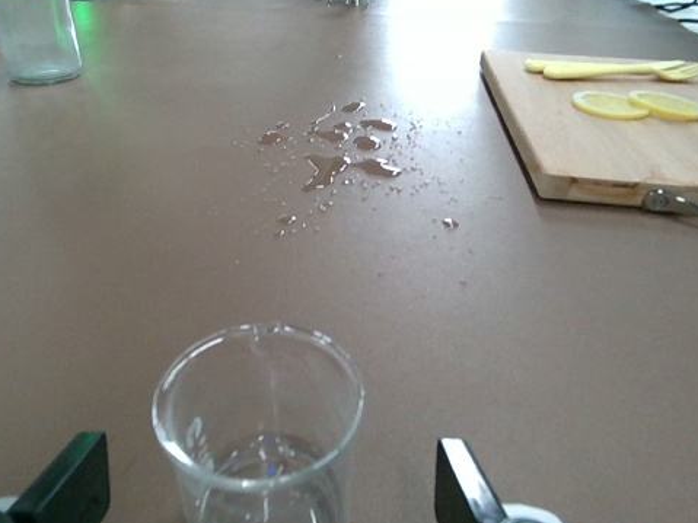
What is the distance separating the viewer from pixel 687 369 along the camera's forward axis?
0.233 m

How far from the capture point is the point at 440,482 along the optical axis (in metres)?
0.146

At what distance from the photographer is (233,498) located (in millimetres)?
142

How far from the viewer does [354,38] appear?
0.724 meters

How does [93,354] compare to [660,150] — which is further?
[660,150]

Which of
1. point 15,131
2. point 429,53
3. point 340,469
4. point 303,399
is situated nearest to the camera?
point 340,469

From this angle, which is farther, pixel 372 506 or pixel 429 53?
pixel 429 53

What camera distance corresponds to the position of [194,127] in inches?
17.24

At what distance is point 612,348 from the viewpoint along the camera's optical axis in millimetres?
241

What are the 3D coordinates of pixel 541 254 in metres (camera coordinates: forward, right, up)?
(0.302, 0.100, 0.004)

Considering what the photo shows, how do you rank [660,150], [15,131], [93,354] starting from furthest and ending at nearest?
[15,131] → [660,150] → [93,354]

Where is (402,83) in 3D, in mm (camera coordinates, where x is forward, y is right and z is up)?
(560, 53, 177)

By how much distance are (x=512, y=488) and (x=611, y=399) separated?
6.1cm

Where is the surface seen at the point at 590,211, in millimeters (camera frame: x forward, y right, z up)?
(344, 144, 30)

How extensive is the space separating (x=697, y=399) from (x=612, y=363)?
0.030 m

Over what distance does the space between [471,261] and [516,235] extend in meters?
0.042

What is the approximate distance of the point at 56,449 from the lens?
18.3 cm

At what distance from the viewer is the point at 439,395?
214 mm

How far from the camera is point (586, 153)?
14.73 inches

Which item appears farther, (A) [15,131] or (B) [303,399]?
(A) [15,131]

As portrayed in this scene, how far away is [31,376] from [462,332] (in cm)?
17.4

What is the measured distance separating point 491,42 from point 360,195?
0.483 metres

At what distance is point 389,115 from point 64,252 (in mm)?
292
